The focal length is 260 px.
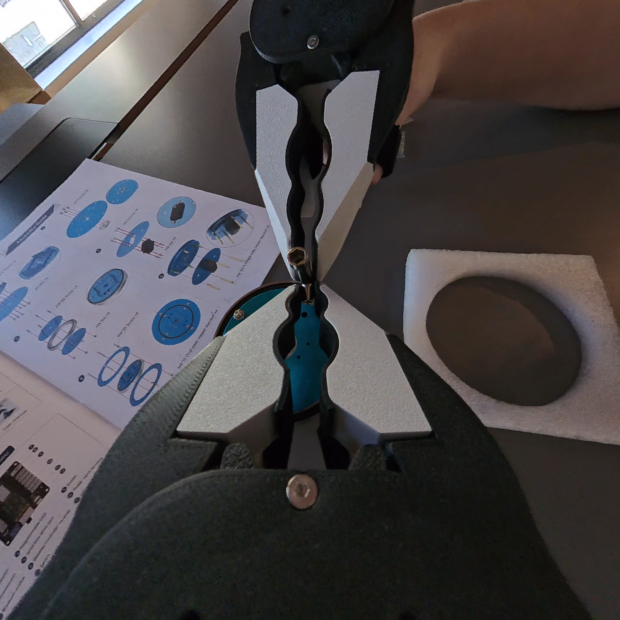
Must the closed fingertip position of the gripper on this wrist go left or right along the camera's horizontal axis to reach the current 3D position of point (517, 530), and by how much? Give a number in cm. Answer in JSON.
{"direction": "right", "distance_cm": 3.9}

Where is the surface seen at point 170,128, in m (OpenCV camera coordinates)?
(-0.170, -0.222, 0.318)

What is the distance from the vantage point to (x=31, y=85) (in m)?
1.96

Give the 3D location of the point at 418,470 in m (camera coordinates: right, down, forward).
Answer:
(0.024, 0.035, 0.057)

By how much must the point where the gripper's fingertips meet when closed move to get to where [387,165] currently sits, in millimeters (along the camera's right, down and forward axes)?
(47, -72, 2)

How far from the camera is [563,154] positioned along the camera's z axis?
227 mm

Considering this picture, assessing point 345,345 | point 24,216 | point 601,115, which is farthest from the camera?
point 24,216

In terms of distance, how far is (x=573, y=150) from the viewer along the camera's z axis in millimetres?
228

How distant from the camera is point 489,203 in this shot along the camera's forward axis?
216mm

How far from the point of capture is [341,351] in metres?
0.09

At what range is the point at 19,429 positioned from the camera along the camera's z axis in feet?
0.58

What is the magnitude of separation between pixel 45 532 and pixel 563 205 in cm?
41.3

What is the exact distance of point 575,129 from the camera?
0.24 m

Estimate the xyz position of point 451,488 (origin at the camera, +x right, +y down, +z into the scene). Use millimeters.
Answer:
(29, 37, 54)

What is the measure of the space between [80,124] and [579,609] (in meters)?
0.55

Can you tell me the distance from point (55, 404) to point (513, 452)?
0.30 metres

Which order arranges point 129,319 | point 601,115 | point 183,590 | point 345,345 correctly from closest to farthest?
1. point 183,590
2. point 345,345
3. point 129,319
4. point 601,115

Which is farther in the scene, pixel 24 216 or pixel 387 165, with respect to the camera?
pixel 24 216

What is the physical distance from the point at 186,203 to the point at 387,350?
25.8 cm

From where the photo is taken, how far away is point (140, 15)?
2850 mm

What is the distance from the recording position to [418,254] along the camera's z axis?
191mm

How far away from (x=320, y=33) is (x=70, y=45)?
424.9 centimetres

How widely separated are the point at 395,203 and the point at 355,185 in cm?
11.6

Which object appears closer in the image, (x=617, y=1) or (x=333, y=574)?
(x=333, y=574)

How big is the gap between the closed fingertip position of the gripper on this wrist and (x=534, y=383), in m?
0.15

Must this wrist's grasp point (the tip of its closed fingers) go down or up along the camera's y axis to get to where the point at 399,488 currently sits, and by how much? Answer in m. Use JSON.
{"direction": "down", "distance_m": 0.049}

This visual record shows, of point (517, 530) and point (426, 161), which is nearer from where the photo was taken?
point (517, 530)
